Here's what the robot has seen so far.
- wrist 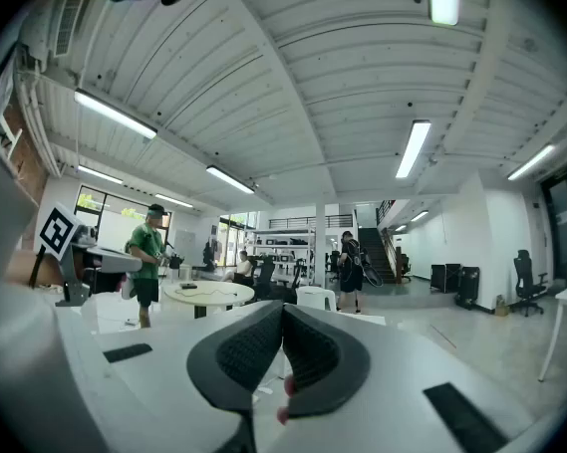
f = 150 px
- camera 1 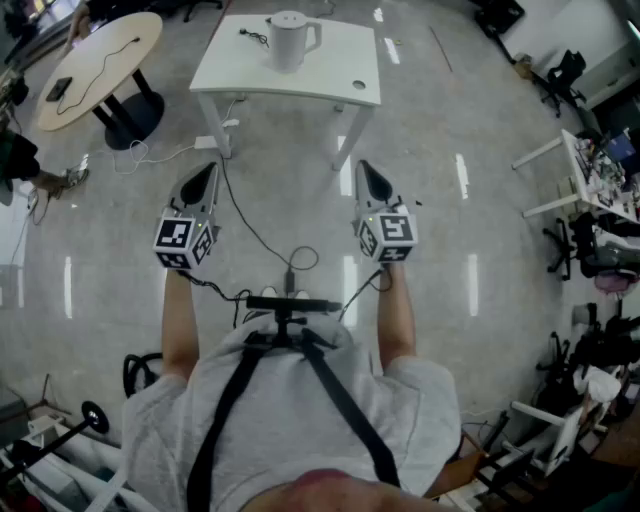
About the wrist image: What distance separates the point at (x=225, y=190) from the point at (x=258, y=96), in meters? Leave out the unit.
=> 2.87
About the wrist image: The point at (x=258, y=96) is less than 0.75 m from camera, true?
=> No.
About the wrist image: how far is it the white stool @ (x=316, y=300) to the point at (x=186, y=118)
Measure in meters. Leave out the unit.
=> 2.50
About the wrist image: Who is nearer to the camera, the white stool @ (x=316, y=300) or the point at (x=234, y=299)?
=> white stool @ (x=316, y=300)
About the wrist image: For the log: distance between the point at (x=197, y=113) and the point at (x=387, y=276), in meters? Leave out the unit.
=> 6.04
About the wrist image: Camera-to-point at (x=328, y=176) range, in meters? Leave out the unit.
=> 2.62
